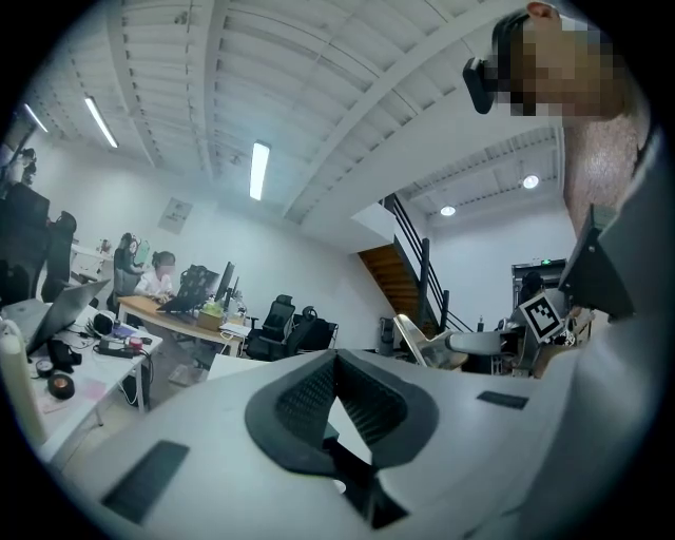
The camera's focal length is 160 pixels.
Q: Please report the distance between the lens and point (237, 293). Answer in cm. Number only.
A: 276.7
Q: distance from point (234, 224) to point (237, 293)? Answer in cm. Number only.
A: 151.1
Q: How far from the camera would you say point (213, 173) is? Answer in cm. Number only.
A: 240.1
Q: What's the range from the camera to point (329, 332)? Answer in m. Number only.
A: 3.584
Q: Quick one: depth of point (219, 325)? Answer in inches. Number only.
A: 41.9
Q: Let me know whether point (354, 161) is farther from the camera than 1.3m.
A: Yes
